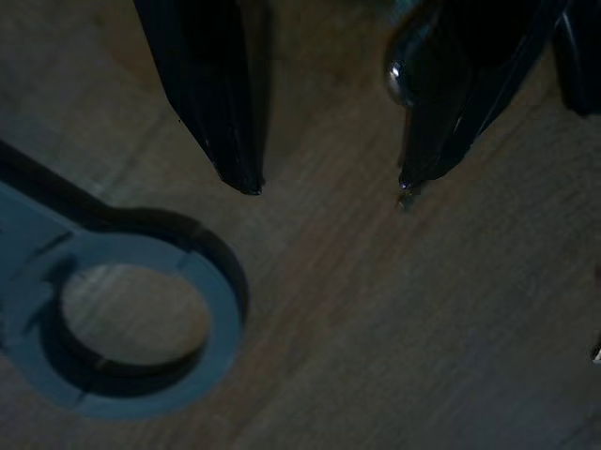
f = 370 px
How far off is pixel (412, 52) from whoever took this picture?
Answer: 11.0 cm
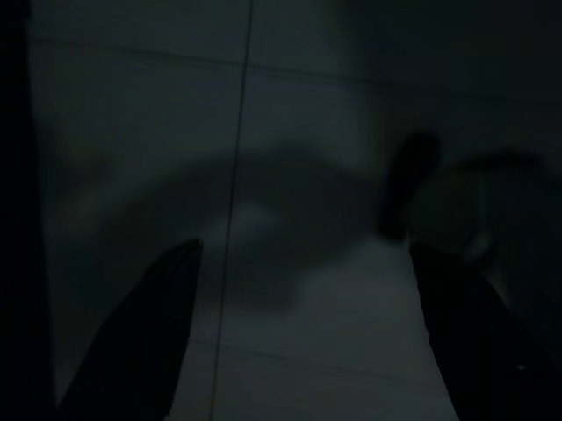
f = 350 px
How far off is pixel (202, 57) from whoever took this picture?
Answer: 56.0 cm
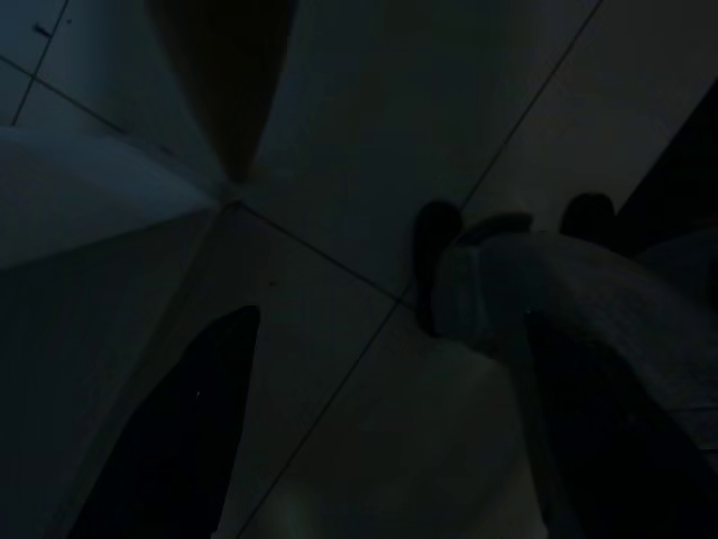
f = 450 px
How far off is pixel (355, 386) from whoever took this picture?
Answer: 64.9 cm
